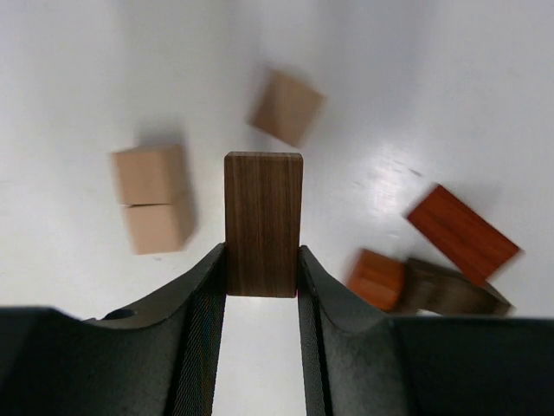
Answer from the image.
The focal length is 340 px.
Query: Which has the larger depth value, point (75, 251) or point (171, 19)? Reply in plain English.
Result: Of the two, point (75, 251) and point (171, 19), the farther is point (75, 251).
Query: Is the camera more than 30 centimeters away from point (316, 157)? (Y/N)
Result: N.
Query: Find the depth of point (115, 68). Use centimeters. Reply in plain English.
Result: The depth of point (115, 68) is 19.8 centimeters.
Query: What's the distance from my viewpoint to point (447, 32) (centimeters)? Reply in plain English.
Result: Looking through the camera, point (447, 32) is about 18.1 centimeters away.
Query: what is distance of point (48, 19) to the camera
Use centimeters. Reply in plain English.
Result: The camera is separated from point (48, 19) by 19.2 centimeters.
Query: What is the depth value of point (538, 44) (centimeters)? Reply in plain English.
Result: The camera is separated from point (538, 44) by 18.0 centimeters.
